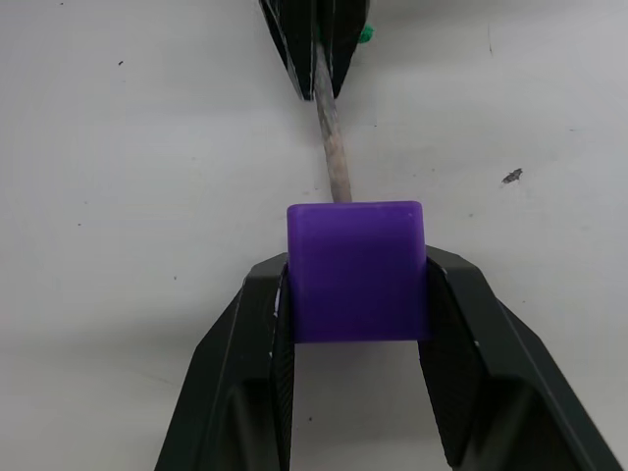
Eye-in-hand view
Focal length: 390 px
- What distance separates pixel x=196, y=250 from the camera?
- approximately 10.6 cm
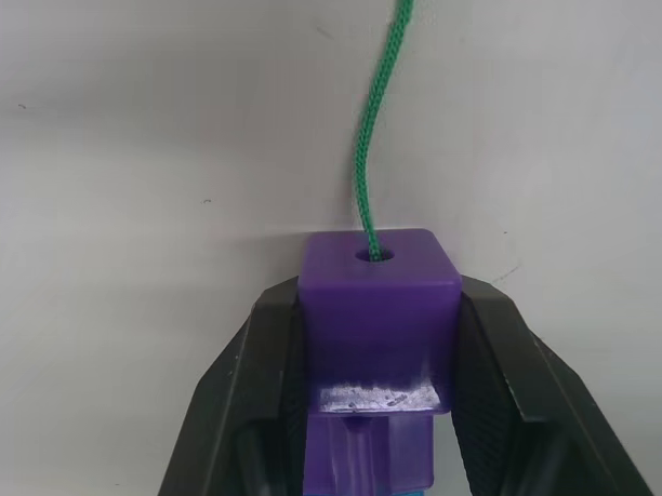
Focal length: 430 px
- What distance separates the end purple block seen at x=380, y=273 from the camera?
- approximately 7.8 cm
